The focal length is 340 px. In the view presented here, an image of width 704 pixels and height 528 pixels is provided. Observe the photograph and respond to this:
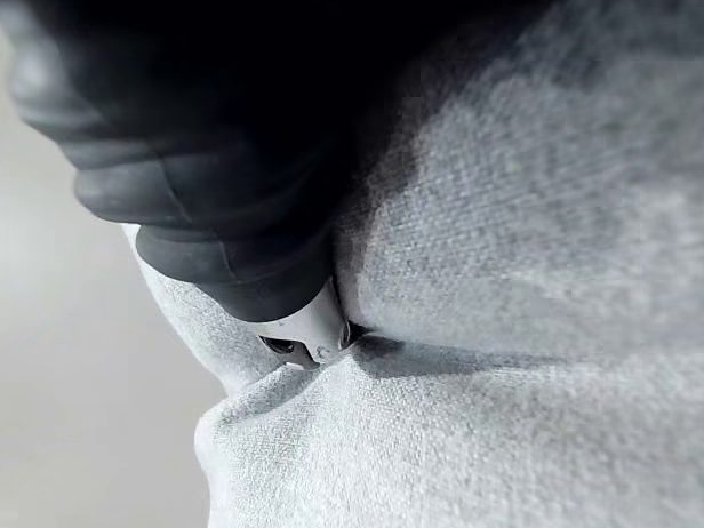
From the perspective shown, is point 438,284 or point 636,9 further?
point 438,284

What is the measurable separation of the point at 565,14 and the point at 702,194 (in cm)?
3.3

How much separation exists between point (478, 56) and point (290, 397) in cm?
10.9

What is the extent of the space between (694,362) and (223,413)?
0.14m

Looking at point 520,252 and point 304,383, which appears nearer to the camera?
point 520,252

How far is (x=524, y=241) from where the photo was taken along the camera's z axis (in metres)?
0.07

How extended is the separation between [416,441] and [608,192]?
0.210 feet

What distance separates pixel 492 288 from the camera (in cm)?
7.4

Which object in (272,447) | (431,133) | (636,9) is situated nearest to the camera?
(636,9)

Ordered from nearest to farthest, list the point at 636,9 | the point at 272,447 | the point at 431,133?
1. the point at 636,9
2. the point at 431,133
3. the point at 272,447

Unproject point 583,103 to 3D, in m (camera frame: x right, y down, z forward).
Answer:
(0.036, -0.025, 0.055)

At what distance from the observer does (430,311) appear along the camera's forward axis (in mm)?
82

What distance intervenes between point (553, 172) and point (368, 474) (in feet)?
0.25

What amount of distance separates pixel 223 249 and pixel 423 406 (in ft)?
0.19

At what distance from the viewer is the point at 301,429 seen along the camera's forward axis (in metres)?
0.10

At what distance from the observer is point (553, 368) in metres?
0.08

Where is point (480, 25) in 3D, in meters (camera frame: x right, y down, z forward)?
(0.020, -0.038, 0.057)

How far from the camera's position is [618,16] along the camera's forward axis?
0.158 ft

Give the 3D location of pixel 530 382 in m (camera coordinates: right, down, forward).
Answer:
(0.042, 0.028, 0.081)

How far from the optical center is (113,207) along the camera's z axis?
0.06 m

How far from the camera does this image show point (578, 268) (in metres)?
0.06

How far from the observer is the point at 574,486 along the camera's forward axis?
66mm

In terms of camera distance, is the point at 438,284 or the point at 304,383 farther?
the point at 304,383
